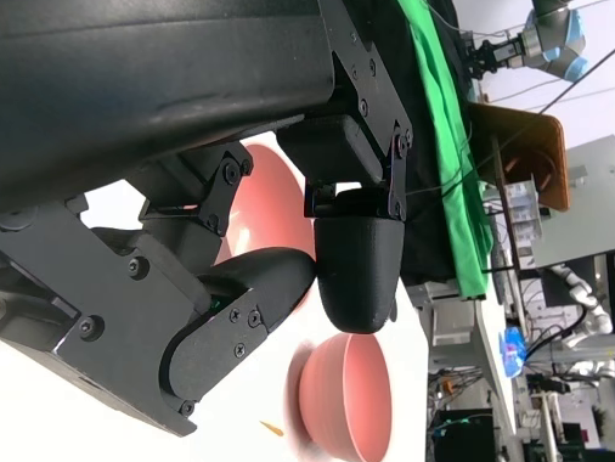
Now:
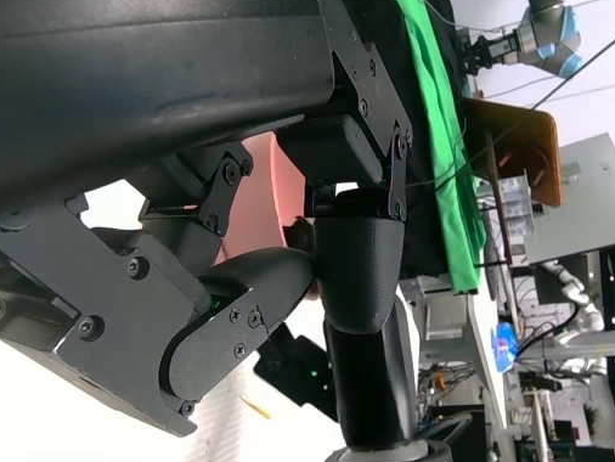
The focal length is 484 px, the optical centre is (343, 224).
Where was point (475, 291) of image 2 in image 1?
[483, 296]
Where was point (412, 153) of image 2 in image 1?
[418, 159]
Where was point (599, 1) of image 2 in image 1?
[604, 3]
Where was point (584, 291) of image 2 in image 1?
[591, 293]
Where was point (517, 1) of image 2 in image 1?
[520, 5]
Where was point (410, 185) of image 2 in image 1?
[416, 191]
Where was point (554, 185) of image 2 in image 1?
[562, 189]
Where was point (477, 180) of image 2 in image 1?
[483, 184]
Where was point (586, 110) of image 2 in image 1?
[591, 111]
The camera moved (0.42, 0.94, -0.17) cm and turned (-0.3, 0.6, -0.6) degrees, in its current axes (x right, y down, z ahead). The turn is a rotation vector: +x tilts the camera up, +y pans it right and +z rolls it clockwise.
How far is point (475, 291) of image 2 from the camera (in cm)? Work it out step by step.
Same point in image 1: (483, 296)
Lens distortion: small
Corrected for the turn = (483, 296) rotated by (0.3, -0.6, 0.6) degrees = (477, 295)
Parallax in y = 295 - 291 = 4 px, too small to triangulate
Depth ≈ 118.3 cm
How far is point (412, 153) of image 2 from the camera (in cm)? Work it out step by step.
Same point in image 1: (418, 159)
Lens distortion: small
Corrected for the turn = (418, 159) rotated by (0.3, -0.6, 0.6) degrees = (414, 157)
Parallax in y = 157 - 153 = 4 px, too small to triangulate
Depth ≈ 100.9 cm
